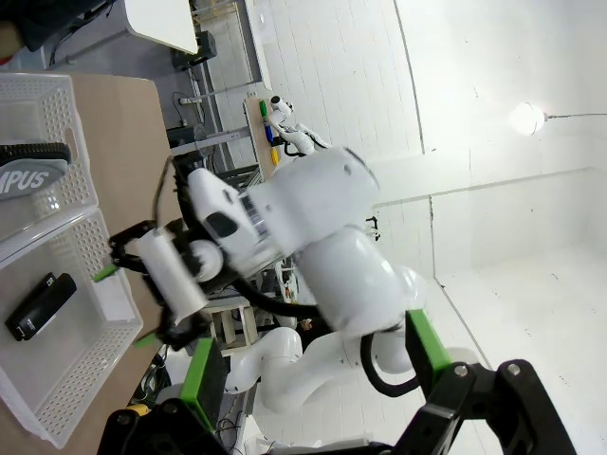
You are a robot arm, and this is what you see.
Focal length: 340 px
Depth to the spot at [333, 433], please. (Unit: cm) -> Looks like 261.5 cm.
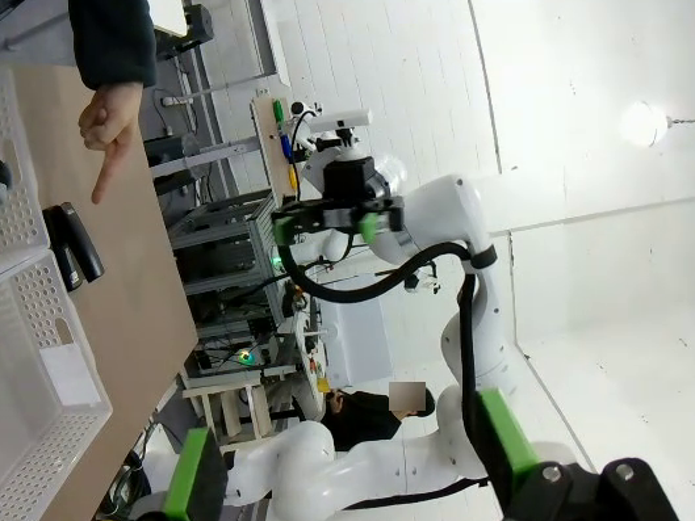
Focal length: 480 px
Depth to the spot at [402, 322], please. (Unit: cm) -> Looks like 409.9 cm.
